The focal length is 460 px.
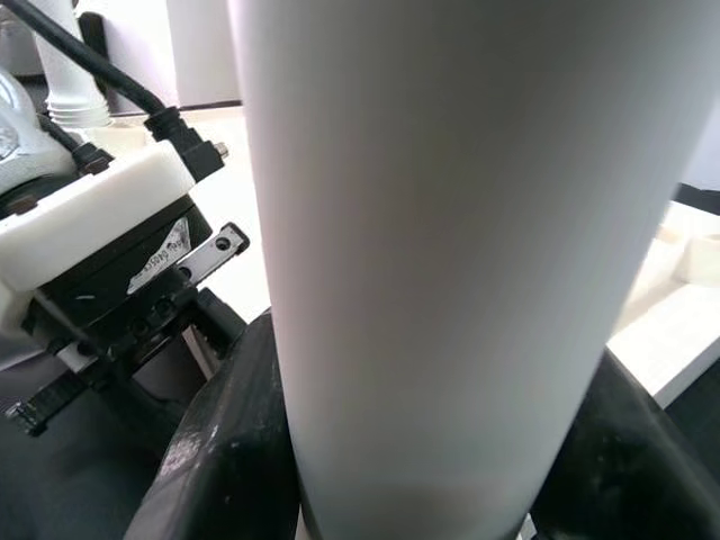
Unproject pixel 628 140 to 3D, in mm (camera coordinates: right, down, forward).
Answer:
(26, -12, 44)

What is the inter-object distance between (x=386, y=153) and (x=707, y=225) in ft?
1.111

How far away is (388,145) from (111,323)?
5.41 inches

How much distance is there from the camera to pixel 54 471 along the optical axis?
173 millimetres

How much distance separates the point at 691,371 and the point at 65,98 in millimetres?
541

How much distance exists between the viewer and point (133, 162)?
0.393 ft

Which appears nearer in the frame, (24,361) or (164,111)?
(164,111)

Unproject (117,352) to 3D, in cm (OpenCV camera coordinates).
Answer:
(-8.1, 3.1, 15.4)

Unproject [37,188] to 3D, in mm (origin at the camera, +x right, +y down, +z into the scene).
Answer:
(-107, -25, 154)

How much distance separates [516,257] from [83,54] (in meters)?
0.144

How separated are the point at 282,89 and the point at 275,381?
0.038 m

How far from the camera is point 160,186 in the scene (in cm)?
12.4

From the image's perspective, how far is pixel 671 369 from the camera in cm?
22.3

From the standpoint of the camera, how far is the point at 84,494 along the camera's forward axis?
16.6 centimetres

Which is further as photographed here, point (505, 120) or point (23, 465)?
point (23, 465)

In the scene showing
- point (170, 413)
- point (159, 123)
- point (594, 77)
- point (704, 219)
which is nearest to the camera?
point (594, 77)

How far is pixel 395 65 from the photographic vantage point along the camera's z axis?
0.042 metres

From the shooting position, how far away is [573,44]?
0.040 m

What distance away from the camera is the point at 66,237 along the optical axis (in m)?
0.113

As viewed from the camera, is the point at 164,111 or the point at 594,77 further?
the point at 164,111

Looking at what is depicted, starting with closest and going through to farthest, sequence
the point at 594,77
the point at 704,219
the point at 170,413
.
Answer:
the point at 594,77, the point at 170,413, the point at 704,219

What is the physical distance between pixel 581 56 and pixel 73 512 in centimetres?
20.2

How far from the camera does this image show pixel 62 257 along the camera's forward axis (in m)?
0.113
